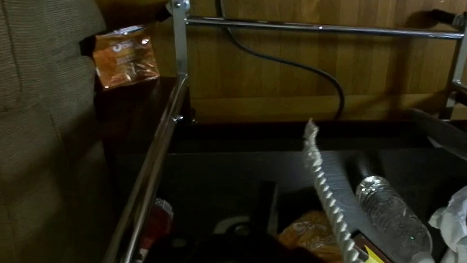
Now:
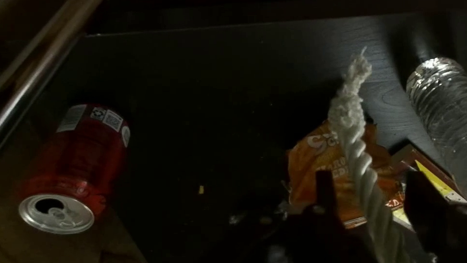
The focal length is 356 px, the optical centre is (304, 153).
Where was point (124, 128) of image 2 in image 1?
[171, 211]
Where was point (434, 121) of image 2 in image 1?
[373, 214]
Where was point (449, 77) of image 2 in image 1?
[381, 187]
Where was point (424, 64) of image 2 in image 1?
[366, 179]
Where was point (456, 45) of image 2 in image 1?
[384, 168]
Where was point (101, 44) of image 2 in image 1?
[171, 159]
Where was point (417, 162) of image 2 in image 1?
[365, 246]
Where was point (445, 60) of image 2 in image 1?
[378, 177]
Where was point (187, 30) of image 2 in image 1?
[226, 153]
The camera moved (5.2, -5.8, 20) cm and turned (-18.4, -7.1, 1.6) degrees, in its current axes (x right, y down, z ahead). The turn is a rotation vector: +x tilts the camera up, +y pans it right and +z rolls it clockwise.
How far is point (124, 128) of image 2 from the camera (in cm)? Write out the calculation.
Same point in image 1: (171, 211)
Lens distortion: small
Without the rotation = (171, 211) rotated by (18.4, 7.1, -1.6) degrees = (220, 99)
Parallax in x = 220 − 124 = 96 px
Pixels from centre = 220 − 304 = -84 px
Depth = (focal length × move right − pixels from centre × move ahead) ÷ parallax = (356 × 5.2 − (-84) × 20) ÷ 96 = (1851.2 − (-1680)) ÷ 96 = 3531.2 ÷ 96 = 36.8 cm
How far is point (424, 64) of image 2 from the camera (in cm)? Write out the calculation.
Same point in image 1: (366, 179)
Lens distortion: small
Without the rotation = (366, 179) rotated by (18.4, 7.1, -1.6) degrees = (415, 59)
Parallax in x = 415 − 424 = -9 px, too small to triangulate
Depth by eye ≈ 37.6 cm
